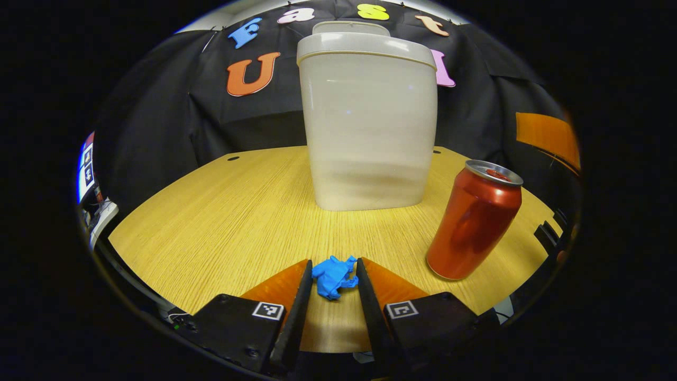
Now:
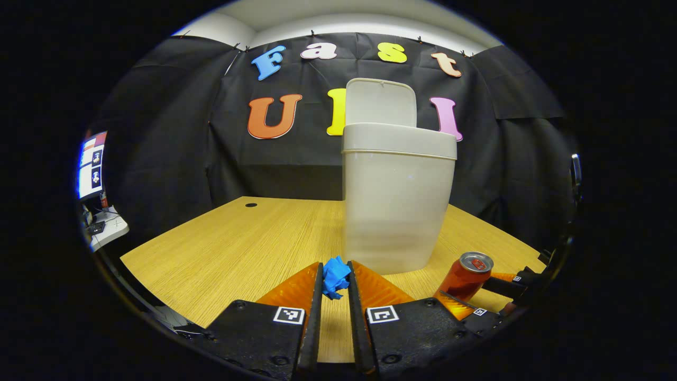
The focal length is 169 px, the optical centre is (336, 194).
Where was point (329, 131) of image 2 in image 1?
hidden
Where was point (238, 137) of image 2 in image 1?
[218, 99]
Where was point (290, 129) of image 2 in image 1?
[269, 82]
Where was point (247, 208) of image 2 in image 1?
[229, 162]
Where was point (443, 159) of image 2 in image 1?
[417, 63]
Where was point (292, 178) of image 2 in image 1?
[274, 128]
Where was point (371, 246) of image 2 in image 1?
[342, 165]
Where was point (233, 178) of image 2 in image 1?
[217, 138]
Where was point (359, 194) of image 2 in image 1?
[317, 98]
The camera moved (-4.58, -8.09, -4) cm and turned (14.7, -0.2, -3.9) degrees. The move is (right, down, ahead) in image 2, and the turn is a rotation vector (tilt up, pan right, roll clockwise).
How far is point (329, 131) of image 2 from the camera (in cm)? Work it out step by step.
Same point in image 1: hidden, so can't triangulate
Depth by eye ≈ 71.2 cm
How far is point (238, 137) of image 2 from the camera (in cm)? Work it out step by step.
Same point in image 1: (218, 99)
Lens distortion: too large to triangulate
Depth by eye ≈ 69.7 cm
